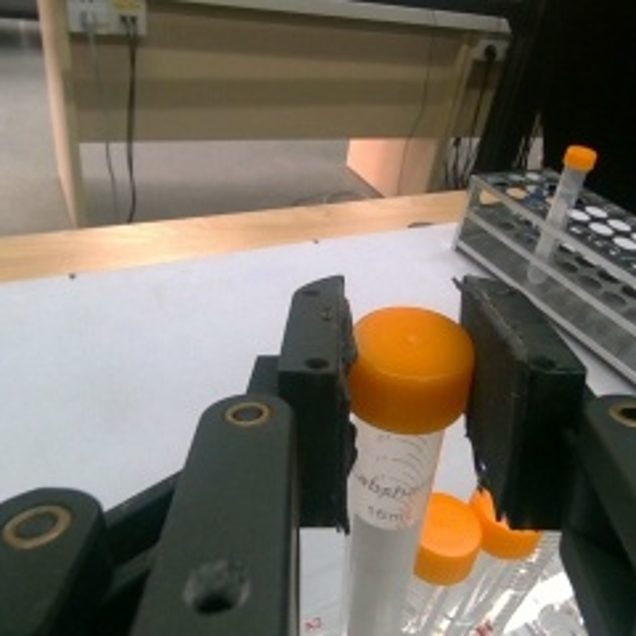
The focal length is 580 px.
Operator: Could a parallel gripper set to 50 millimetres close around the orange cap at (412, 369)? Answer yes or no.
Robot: yes
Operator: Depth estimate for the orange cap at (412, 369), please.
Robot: 9 centimetres
